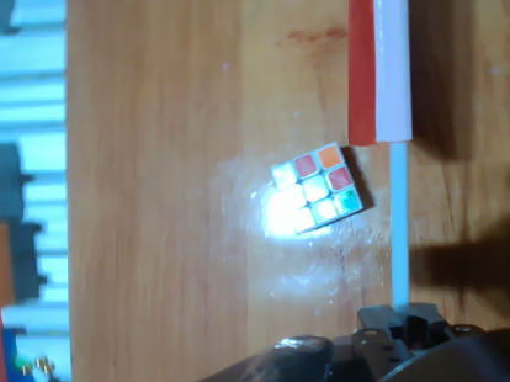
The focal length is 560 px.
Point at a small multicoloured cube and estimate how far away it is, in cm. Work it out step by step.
Location: (314, 182)
Endpoints: (302, 155), (330, 223)
Size in the image = sqrt((330 - 302)^2 + (223 - 155)^2) = 74 px
Actual size ≈ 5.8 cm
Distance from the camera = focal length * actual size / size in the image = 560 * 5.8 / 74 = 43.9 cm
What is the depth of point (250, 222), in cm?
48.2
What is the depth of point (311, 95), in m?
0.477
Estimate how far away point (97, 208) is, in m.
0.500
